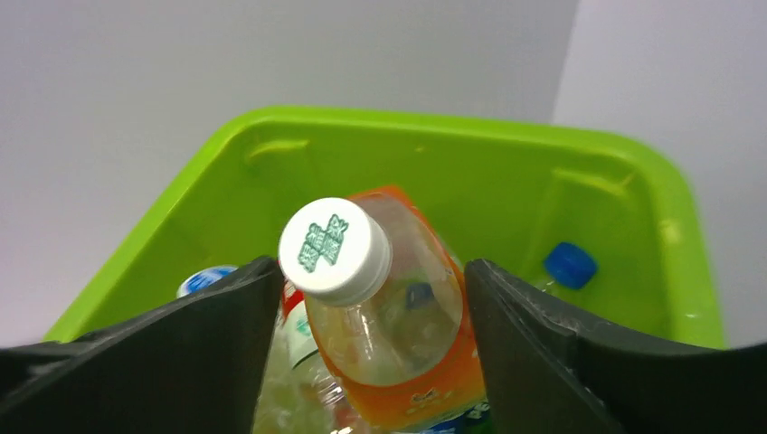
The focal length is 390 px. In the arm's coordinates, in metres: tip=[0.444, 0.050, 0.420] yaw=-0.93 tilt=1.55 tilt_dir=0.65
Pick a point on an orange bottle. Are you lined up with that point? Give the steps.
Orange bottle: at (368, 264)
Going straight down, the gripper lands at: (372, 264)
Error right in the image ≈ 0.004 m
Error up in the image ≈ -0.019 m
Image right, in the arm's axes = (cos(yaw), sin(yaw)) = (cos(-0.93), sin(-0.93)) = (0.598, -0.802)
Image up, in the arm's axes = (-sin(yaw), cos(yaw)) = (0.802, 0.598)
Move = error right × image right + error up × image up = 0.004 × (0.598, -0.802) + (-0.019) × (0.802, 0.598) = (-0.013, -0.015) m
New position = tip + move = (0.444, 0.050) + (-0.013, -0.015) = (0.431, 0.035) m
Length of the move = √((-0.013)² + (-0.015)²) = 0.01985 m
Lined up (within 0.02 m)? 0.01985 < 0.02, so yes
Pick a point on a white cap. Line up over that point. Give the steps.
White cap: at (334, 241)
Going straight down, the gripper lands at: (372, 264)
Error right in the image ≈ -0.005 m
Error up in the image ≈ -0.014 m (measured parallel to the ground, though from here the point appears above the landing spot)
Image right, in the arm's axes = (cos(yaw), sin(yaw)) = (cos(-0.93), sin(-0.93)) = (0.598, -0.802)
Image up, in the arm's axes = (-sin(yaw), cos(yaw)) = (0.802, 0.598)
Move = error right × image right + error up × image up = -0.005 × (0.598, -0.802) + (-0.014) × (0.802, 0.598) = (-0.014, -0.004) m
New position = tip + move = (0.444, 0.050) + (-0.014, -0.004) = (0.430, 0.046) m
Length of the move = √((-0.014)² + (-0.004)²) = 0.015 m
Lined up already (within 0.02 m)? 0.015 < 0.02, so yes
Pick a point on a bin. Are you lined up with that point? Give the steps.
Bin: at (517, 187)
Going straight down, the gripper lands at: (372, 264)
Error right in the image ≈ 0.084 m
Error up in the image ≈ 0.104 m
Image right, in the arm's axes = (cos(yaw), sin(yaw)) = (cos(-0.93), sin(-0.93)) = (0.598, -0.802)
Image up, in the arm's axes = (-sin(yaw), cos(yaw)) = (0.802, 0.598)
Move = error right × image right + error up × image up = 0.084 × (0.598, -0.802) + 0.104 × (0.802, 0.598) = (0.134, -0.005) m
New position = tip + move = (0.444, 0.050) + (0.134, -0.005) = (0.578, 0.045) m
Length of the move = √(0.134² + (-0.005)²) = 0.134 m
Lined up (within 0.02 m)? 0.134 ≥ 0.02, so no
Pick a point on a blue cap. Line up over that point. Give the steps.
Blue cap: at (568, 262)
Going straight down, the gripper lands at: (372, 264)
Error right in the image ≈ 0.110 m
Error up in the image ≈ 0.059 m
Image right, in the arm's axes = (cos(yaw), sin(yaw)) = (cos(-0.93), sin(-0.93)) = (0.598, -0.802)
Image up, in the arm's axes = (-sin(yaw), cos(yaw)) = (0.802, 0.598)
Move = error right × image right + error up × image up = 0.110 × (0.598, -0.802) + 0.059 × (0.802, 0.598) = (0.113, -0.053) m
New position = tip + move = (0.444, 0.050) + (0.113, -0.053) = (0.557, -0.003) m
Length of the move = √(0.113² + (-0.053)²) = 0.125 m
Lined up already (within 0.02 m)? 0.125 ≥ 0.02, so no
